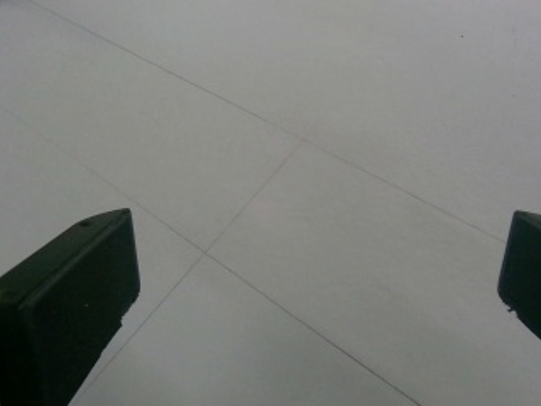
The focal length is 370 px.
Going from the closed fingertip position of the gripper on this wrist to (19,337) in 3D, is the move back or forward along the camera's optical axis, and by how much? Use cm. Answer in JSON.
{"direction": "back", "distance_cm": 5.4}

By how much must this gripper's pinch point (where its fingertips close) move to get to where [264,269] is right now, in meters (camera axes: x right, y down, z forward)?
(-0.016, 0.028, 0.078)

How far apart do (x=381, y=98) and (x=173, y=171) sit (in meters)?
0.144

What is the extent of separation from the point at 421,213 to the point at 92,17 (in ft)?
1.023

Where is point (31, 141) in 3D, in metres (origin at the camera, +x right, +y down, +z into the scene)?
(-0.160, -0.041, 0.251)

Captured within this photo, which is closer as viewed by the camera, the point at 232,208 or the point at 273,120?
the point at 232,208

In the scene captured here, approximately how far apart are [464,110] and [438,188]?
6.5 cm

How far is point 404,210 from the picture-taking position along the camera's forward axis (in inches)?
7.86

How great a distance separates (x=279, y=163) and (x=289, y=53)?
0.335 feet

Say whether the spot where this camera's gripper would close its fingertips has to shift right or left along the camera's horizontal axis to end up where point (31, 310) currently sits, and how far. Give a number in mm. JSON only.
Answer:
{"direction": "left", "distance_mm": 50}

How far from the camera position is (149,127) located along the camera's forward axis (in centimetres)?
24.8

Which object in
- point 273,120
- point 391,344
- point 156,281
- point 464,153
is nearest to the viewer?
point 391,344

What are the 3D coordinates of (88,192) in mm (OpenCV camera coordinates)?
(-110, -7, 225)

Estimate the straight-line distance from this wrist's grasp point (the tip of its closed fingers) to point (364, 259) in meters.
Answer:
0.087

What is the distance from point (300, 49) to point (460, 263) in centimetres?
18.8

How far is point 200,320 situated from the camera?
18.0cm

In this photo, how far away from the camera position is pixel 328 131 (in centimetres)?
23.3

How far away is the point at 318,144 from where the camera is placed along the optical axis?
228 mm

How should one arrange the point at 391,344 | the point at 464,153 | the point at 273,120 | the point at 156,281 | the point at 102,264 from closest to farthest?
the point at 102,264, the point at 391,344, the point at 156,281, the point at 464,153, the point at 273,120

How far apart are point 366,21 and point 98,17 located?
225 mm

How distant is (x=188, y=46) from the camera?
288mm

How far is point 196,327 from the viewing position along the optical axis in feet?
0.586

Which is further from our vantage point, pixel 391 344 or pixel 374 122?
pixel 374 122

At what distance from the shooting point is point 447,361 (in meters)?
0.160

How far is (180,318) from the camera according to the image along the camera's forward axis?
18.1 centimetres

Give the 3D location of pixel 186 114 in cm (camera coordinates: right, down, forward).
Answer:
(-5.6, -6.0, 25.1)
